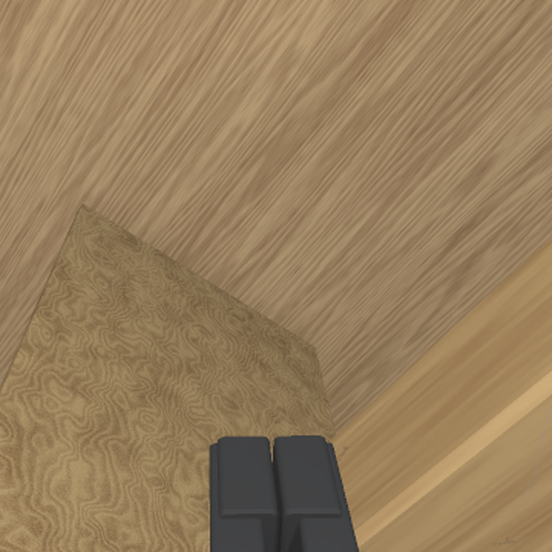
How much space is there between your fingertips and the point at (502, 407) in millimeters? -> Distance is 43 mm.
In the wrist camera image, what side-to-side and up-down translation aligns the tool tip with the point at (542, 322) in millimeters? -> Translate 49 mm to the right and 26 mm up.
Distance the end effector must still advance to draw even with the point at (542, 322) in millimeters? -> Something like 14 mm.
